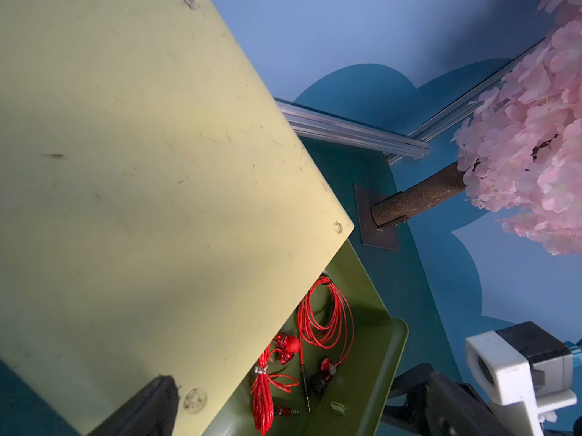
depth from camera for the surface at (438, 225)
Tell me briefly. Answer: Around 682 millimeters.
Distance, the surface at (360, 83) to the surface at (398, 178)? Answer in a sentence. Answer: I get 346 millimeters.
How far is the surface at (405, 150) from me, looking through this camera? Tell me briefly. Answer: Looks like 663 millimeters.
